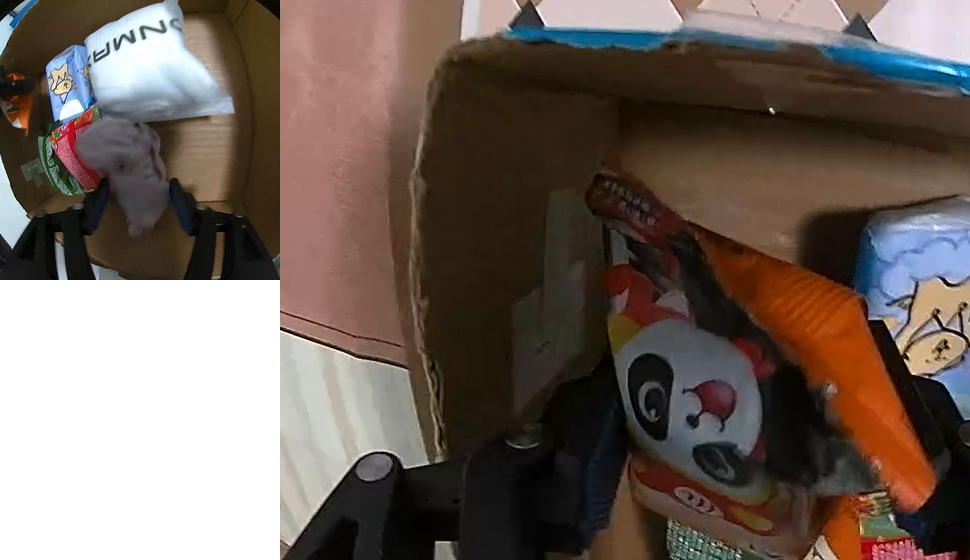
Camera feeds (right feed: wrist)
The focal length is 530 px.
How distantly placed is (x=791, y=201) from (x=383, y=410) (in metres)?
0.223

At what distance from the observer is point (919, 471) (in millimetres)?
68

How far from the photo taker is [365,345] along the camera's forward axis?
9.55 inches

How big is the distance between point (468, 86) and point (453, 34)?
130mm

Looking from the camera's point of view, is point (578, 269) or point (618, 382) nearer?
point (618, 382)

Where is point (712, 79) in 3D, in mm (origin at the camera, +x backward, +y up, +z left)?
(-84, 34, -14)

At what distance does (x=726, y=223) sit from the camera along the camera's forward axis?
0.173m

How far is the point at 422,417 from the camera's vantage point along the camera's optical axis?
243 millimetres

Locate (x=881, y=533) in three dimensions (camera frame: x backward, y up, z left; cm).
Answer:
(-14.6, -8.6, -7.7)

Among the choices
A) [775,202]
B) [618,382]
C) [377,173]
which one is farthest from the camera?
[377,173]

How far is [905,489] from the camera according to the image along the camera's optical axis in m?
0.068

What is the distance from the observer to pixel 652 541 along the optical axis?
0.225m

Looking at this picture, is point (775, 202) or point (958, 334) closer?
point (958, 334)

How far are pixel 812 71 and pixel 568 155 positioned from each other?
0.240 ft

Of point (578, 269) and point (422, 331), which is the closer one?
point (422, 331)

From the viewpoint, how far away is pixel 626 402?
101 millimetres

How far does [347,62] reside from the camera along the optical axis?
202mm

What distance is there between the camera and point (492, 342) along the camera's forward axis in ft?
0.365

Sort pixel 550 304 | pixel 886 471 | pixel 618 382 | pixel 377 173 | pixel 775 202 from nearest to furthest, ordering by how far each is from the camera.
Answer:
pixel 886 471
pixel 618 382
pixel 550 304
pixel 775 202
pixel 377 173

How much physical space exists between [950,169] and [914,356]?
6.4 centimetres

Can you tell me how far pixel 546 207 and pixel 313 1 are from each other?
0.193 m

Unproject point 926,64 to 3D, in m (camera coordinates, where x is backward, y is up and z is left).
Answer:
(-0.052, 0.025, -0.035)

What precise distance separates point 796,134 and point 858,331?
0.308 feet
